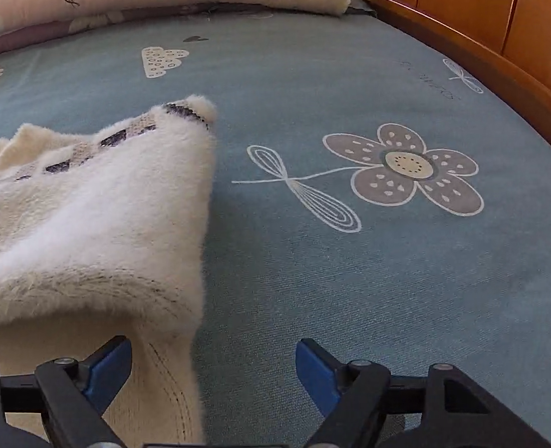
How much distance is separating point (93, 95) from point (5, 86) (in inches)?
8.52

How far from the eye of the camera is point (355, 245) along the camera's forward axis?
25.7cm

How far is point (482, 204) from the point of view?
11.98 inches

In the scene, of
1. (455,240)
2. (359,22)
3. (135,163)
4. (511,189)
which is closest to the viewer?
(135,163)

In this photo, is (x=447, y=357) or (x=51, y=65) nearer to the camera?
(x=447, y=357)

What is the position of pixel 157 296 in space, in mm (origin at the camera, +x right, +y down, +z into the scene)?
(-41, 26, 125)

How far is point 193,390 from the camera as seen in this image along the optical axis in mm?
158

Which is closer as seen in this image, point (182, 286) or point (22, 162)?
point (182, 286)

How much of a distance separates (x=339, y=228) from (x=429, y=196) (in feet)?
0.327

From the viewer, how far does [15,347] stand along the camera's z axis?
5.70 inches

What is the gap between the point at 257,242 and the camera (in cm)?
24.9

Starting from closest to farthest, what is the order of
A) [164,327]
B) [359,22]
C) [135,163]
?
1. [164,327]
2. [135,163]
3. [359,22]

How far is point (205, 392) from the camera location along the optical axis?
0.568 ft

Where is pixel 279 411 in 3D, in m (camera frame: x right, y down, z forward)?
(0.004, 0.093, 0.170)

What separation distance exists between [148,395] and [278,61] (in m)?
0.462

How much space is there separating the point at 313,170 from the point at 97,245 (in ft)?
0.705

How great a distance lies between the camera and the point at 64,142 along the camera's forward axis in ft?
0.958

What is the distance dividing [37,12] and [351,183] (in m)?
0.697

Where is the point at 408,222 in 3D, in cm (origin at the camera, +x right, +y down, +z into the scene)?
(10.4, -0.3, 27.8)

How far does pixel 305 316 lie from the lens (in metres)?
0.212

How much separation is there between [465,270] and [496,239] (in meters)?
0.057

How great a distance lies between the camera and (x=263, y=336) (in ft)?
0.659

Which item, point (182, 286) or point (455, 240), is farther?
point (455, 240)
